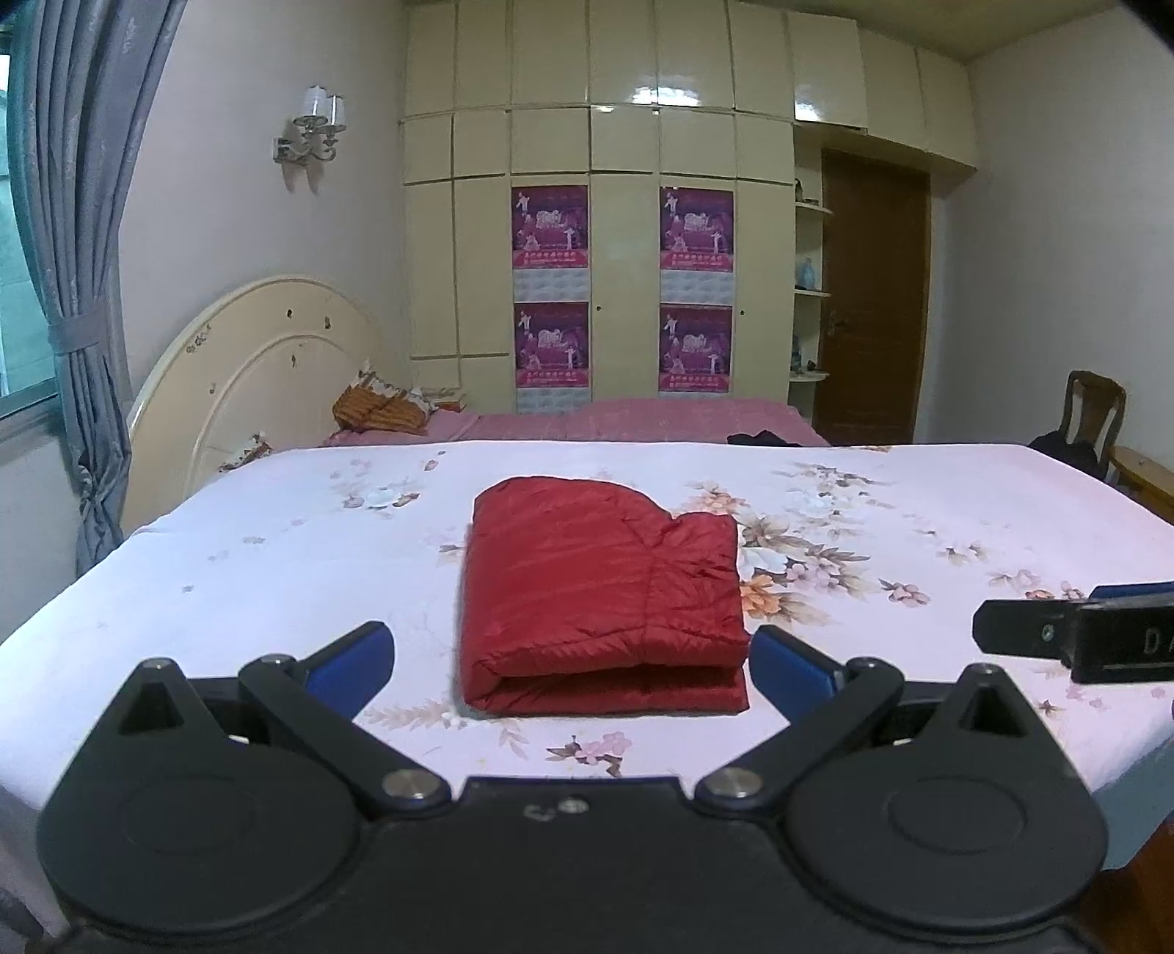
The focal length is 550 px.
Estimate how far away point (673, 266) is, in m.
2.598
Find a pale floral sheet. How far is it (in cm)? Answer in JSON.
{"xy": [878, 551], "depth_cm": 60.9}
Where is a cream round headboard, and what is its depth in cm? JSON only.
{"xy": [266, 362], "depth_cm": 146.2}
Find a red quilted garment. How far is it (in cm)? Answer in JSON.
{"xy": [601, 604], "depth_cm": 40.8}
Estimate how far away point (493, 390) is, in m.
2.872
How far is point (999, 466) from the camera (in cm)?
88.0
